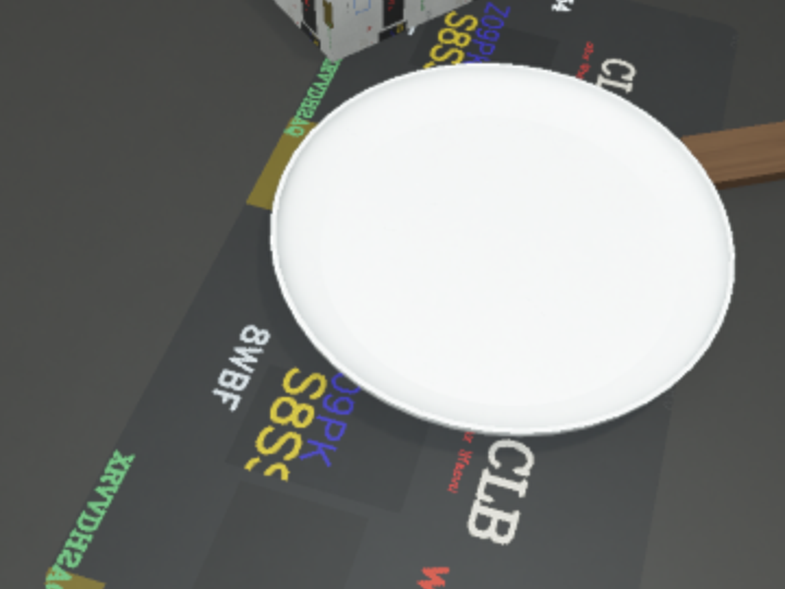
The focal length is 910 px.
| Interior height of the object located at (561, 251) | 0.017 m |
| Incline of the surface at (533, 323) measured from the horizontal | 0° |
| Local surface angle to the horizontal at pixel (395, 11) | 90° |
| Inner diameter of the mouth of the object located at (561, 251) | 0.212 m |
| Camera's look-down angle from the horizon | 55° |
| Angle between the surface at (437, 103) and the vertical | 64° |
